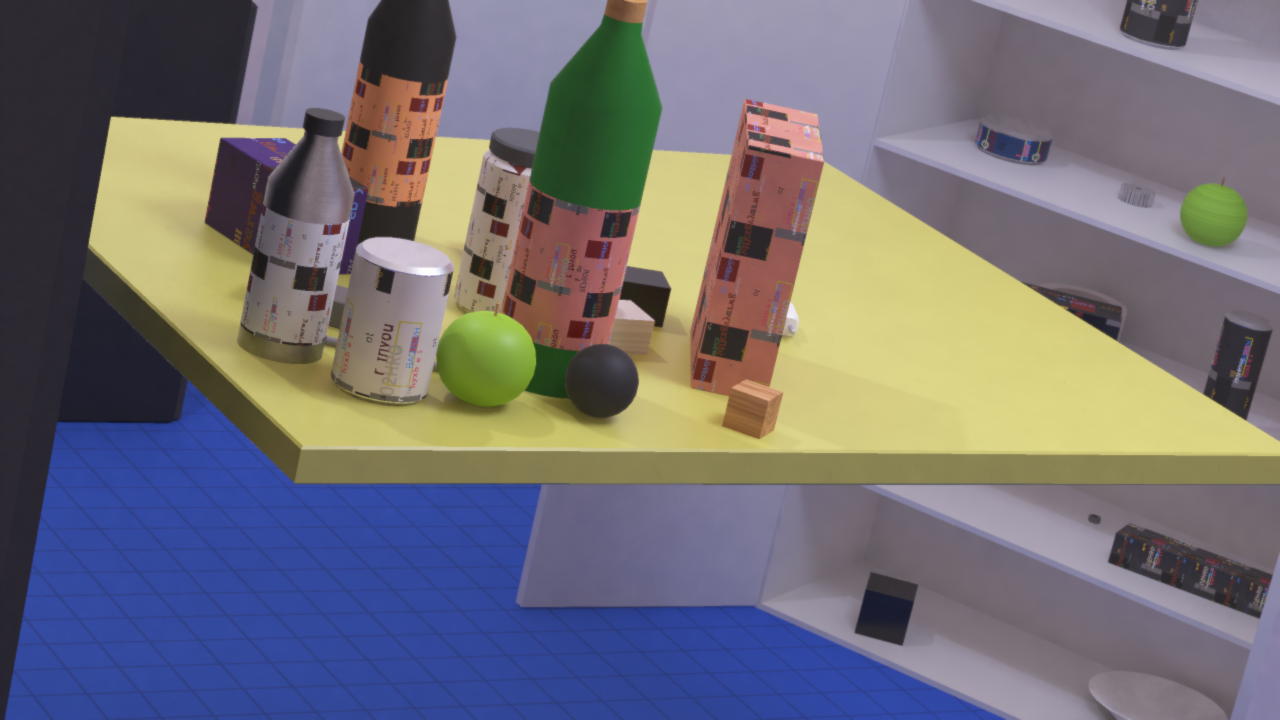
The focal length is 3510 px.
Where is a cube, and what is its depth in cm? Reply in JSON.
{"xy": [752, 409], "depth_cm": 271.9}
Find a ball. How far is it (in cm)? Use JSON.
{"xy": [601, 380], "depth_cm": 265.4}
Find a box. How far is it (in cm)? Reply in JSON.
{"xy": [755, 247], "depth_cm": 276.7}
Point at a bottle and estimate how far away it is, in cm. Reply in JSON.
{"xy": [584, 196], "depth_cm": 265.9}
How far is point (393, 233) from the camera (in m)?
2.974
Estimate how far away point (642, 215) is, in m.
3.256
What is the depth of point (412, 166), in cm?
295.8
